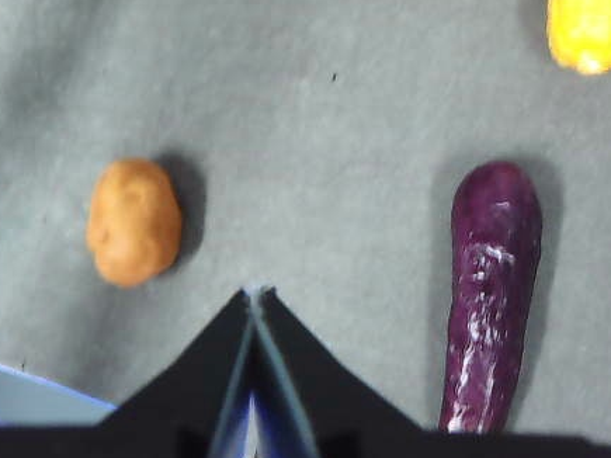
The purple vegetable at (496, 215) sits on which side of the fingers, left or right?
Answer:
right
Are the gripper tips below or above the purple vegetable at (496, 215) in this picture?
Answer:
below
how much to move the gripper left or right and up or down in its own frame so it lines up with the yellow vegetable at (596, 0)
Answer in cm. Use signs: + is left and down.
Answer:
-17.0, -4.2
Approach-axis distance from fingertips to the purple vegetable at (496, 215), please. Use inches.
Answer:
6.9
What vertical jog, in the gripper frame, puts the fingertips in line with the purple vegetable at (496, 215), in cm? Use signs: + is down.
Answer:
5.8
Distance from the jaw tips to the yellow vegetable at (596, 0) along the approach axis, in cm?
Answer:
21.7
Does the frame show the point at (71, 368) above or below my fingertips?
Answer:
below
